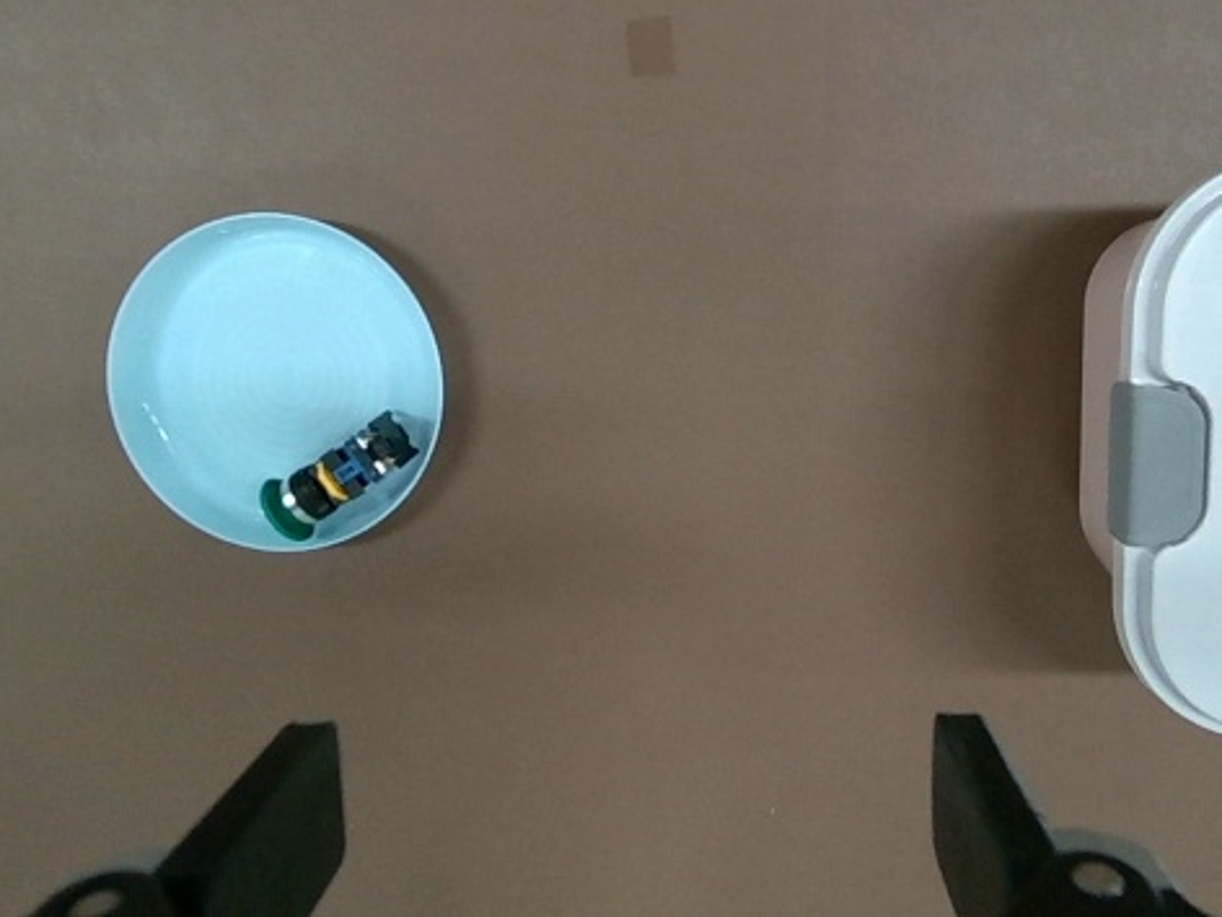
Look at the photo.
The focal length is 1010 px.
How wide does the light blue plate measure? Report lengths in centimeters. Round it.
About 18 centimeters
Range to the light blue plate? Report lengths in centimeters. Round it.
About 55 centimeters
